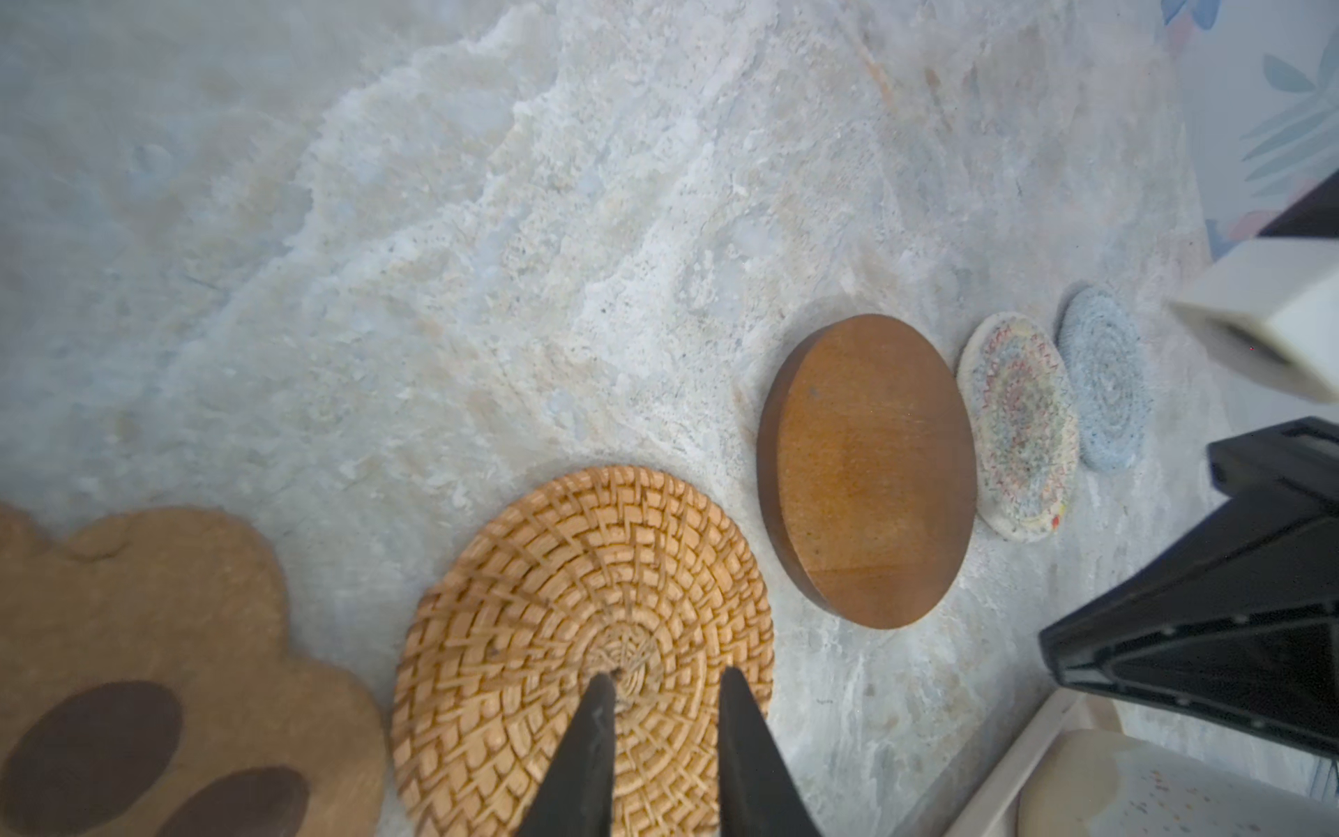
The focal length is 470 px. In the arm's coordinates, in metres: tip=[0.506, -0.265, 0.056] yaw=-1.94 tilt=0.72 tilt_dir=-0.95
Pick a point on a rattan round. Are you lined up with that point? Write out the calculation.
Rattan round: at (579, 616)
Spot straight below the gripper: (598, 650)
Gap right in the picture ~ -0.005 m
Gap up in the picture ~ 0.009 m
Picture right, in the arm's axes = (cos(yaw), sin(yaw)) = (cos(-1.94), sin(-1.94)) = (-0.361, -0.933)
Picture up, in the arm's axes = (-sin(yaw), cos(yaw)) = (0.933, -0.361)
Move = gap right * picture right + gap up * picture up = -0.005 * (-0.361, -0.933) + 0.009 * (0.933, -0.361) = (0.010, 0.001) m
Target = tip + move = (0.506, -0.265) + (0.010, 0.001) = (0.516, -0.264) m
Distance to move = sqrt(0.010**2 + 0.001**2) = 0.010 m
Lined up (within 0.02 m)? 0.010 < 0.02, so yes
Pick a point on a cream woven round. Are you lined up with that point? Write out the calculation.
Cream woven round: at (1019, 427)
Spot straight below the gripper: (598, 650)
Gap right in the picture ~ 0.215 m
Gap up in the picture ~ 0.066 m
Picture right, in the arm's axes = (cos(yaw), sin(yaw)) = (cos(-1.94), sin(-1.94)) = (-0.361, -0.933)
Picture up, in the arm's axes = (-sin(yaw), cos(yaw)) = (0.933, -0.361)
Move = gap right * picture right + gap up * picture up = 0.215 * (-0.361, -0.933) + 0.066 * (0.933, -0.361) = (-0.016, -0.224) m
Target = tip + move = (0.506, -0.265) + (-0.016, -0.224) = (0.490, -0.489) m
Distance to move = sqrt((-0.016)**2 + (-0.224)**2) = 0.225 m
Lined up (within 0.02 m)? 0.225 >= 0.02, so no
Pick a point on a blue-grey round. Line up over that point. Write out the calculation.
Blue-grey round: at (1104, 377)
Spot straight below the gripper: (598, 650)
Gap right in the picture ~ 0.312 m
Gap up in the picture ~ 0.098 m
Picture right, in the arm's axes = (cos(yaw), sin(yaw)) = (cos(-1.94), sin(-1.94)) = (-0.361, -0.933)
Picture up, in the arm's axes = (-sin(yaw), cos(yaw)) = (0.933, -0.361)
Move = gap right * picture right + gap up * picture up = 0.312 * (-0.361, -0.933) + 0.098 * (0.933, -0.361) = (-0.021, -0.326) m
Target = tip + move = (0.506, -0.265) + (-0.021, -0.326) = (0.485, -0.591) m
Distance to move = sqrt((-0.021)**2 + (-0.326)**2) = 0.327 m
Lined up before moving (within 0.02 m)? 0.327 >= 0.02, so no
